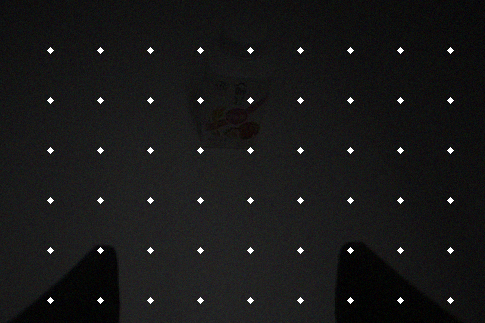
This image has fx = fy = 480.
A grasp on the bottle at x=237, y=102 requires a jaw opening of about 6 cm.
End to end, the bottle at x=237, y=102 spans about 12 cm.
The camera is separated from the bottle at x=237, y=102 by 42 cm.
